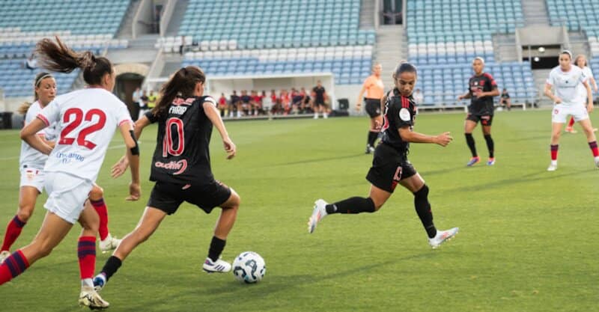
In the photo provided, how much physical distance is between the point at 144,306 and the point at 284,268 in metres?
1.53

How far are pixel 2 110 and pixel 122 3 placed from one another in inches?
471

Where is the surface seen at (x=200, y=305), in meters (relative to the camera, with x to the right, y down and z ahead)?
(-0.75, 1.14, 5.65)

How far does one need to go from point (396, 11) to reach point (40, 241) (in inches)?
1770

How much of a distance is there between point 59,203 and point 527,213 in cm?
596

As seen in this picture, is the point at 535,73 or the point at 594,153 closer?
the point at 594,153

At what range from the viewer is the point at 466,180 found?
12445 mm

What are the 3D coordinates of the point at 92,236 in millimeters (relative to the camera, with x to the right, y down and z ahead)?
(-1606, 621, 5766)

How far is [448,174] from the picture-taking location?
524 inches

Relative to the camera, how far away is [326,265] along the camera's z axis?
22.5 feet

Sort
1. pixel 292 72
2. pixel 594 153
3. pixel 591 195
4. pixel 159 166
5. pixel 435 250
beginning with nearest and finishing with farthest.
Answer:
pixel 159 166 < pixel 435 250 < pixel 591 195 < pixel 594 153 < pixel 292 72

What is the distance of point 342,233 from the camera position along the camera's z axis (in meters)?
8.41

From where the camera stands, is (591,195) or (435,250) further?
(591,195)

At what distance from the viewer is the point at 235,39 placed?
4544 cm

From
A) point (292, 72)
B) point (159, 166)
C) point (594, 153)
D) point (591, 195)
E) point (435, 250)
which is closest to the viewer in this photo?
point (159, 166)

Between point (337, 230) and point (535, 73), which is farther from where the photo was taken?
point (535, 73)

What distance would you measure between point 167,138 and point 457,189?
6.55 metres

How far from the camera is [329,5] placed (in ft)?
156

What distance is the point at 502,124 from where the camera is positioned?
26281 mm

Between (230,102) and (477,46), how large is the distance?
14426mm

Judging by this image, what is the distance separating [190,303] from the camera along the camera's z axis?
5.72 m

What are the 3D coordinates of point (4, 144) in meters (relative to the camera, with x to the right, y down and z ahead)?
(-10.25, -0.39, 25.80)

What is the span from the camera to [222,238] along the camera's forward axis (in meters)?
6.50
